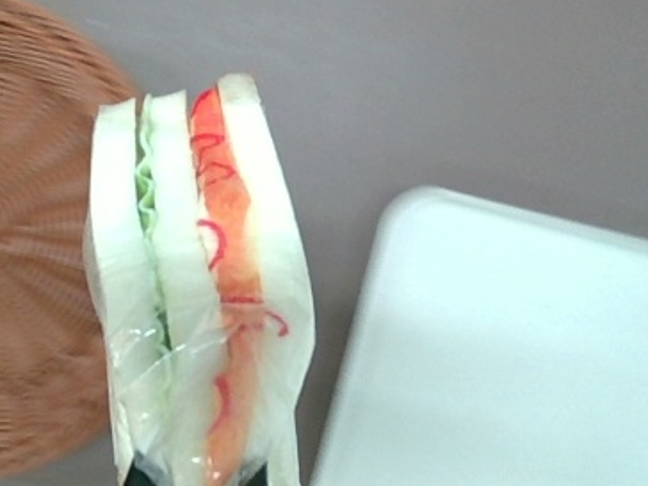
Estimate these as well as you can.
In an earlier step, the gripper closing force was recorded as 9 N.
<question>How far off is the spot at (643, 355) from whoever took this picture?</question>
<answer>around 18.9 in</answer>
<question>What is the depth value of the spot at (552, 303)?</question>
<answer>around 18.5 in</answer>
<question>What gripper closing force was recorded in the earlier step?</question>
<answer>9 N</answer>
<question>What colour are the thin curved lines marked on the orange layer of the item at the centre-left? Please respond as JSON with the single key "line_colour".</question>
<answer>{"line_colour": "red"}</answer>
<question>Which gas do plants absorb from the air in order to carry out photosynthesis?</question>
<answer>Plants absorb carbon dioxide from the air for photosynthesis.</answer>
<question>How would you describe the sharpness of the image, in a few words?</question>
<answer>Somewhat soft and blurry</answer>
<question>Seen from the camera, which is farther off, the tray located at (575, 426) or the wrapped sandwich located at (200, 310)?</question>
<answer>the tray</answer>
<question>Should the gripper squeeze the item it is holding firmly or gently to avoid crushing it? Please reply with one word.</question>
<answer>Gently</answer>
